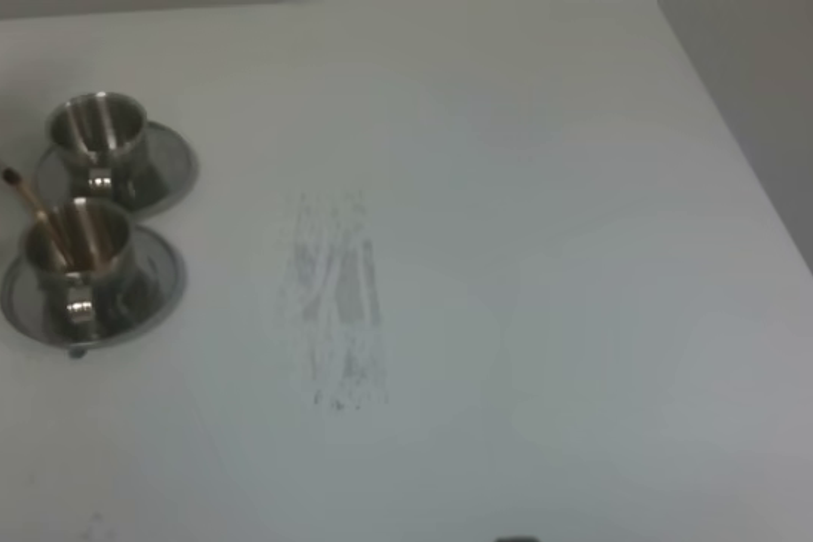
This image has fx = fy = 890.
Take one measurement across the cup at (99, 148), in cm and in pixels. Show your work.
Actual size ≈ 5.0 cm
Edges: (56, 150), (148, 146)
Size in the image = √((148 - 56)² + (150 - 146)²) = 92 px
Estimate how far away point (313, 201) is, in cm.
54.5
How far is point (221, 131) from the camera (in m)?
0.588
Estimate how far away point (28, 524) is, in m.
0.401
